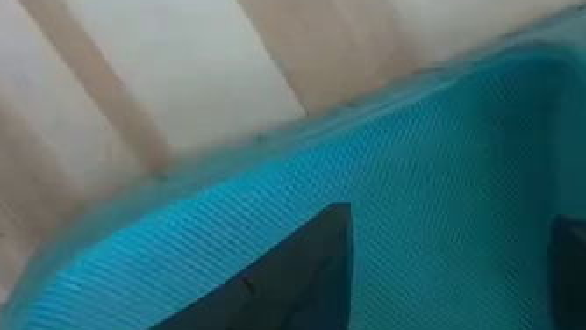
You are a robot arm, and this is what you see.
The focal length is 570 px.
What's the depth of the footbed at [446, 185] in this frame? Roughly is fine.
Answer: 15 cm.
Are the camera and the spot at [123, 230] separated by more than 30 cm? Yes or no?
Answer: No.
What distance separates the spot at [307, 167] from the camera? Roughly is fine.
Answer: 14 cm.
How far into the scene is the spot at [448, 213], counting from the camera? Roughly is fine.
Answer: 15 cm.
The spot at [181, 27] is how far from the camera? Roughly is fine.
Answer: 15 cm.
